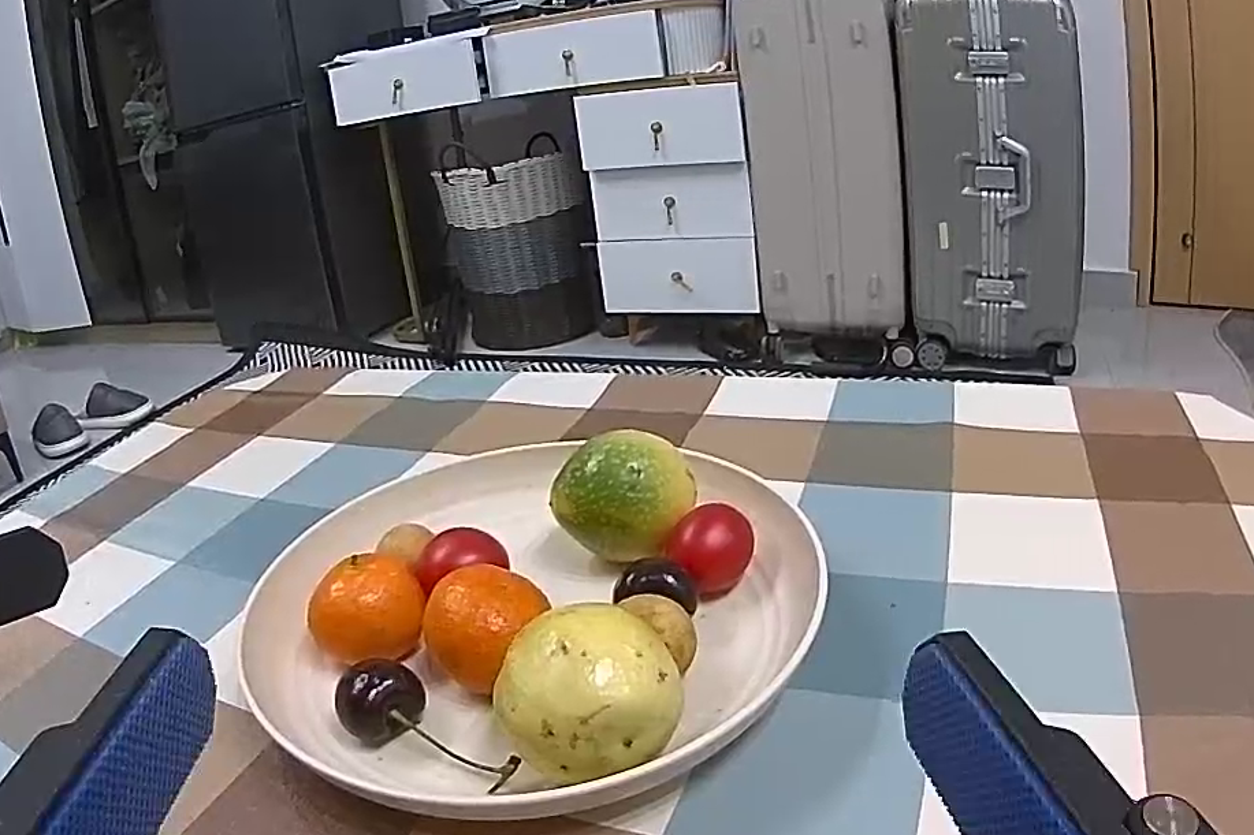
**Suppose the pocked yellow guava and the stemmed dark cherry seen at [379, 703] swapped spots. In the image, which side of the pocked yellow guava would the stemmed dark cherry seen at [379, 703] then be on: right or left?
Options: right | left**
right

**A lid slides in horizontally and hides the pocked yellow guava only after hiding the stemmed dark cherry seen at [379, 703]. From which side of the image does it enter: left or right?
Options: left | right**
left

